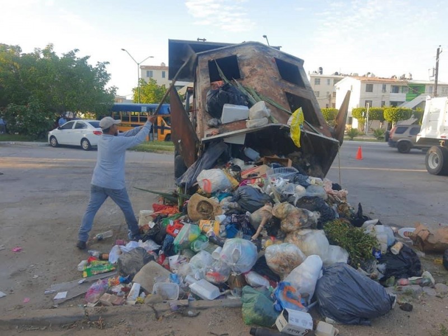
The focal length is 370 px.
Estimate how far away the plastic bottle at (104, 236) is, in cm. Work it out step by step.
Edge pixels: (93, 239), (113, 232)
Physical size ~ 27.9 cm
Size in the image = sqrt((113 - 93)**2 + (239 - 232)**2) = 21 px
Depth = focal length * physical size / size in the image = 370 * 27.9 / 21 = 491.6 cm
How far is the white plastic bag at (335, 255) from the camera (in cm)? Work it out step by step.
Edge pixels: (323, 260), (348, 260)
Physical size ~ 25.5 cm
Size in the image = 348 - 323 = 25 px
Depth = focal length * physical size / size in the image = 370 * 25.5 / 25 = 377.4 cm
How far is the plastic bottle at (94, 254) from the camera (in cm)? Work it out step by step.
Edge pixels: (87, 251), (100, 254)
Physical size ~ 15.6 cm
Size in the image = sqrt((100 - 87)**2 + (254 - 251)**2) = 13 px
Depth = focal length * physical size / size in the image = 370 * 15.6 / 13 = 444.0 cm
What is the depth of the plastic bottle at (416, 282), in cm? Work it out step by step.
Edge pixels: (397, 283), (433, 283)
Physical size ~ 36.6 cm
Size in the image = 433 - 397 = 36 px
Depth = focal length * physical size / size in the image = 370 * 36.6 / 36 = 376.2 cm
